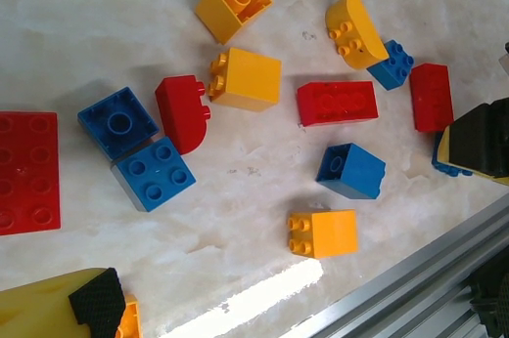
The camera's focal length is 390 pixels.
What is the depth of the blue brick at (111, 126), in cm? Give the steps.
True size ≈ 3.2 cm
Edges: (95, 139), (141, 105)
Size in pixels = sqrt((141 - 95)^2 + (139 - 105)^2) = 57 px
Distance = focal length * true size / size in pixels = 390 * 3.2 / 57 = 21.9 cm
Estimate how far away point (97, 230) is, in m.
0.23
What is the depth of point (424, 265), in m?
0.36
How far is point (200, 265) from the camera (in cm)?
25.7
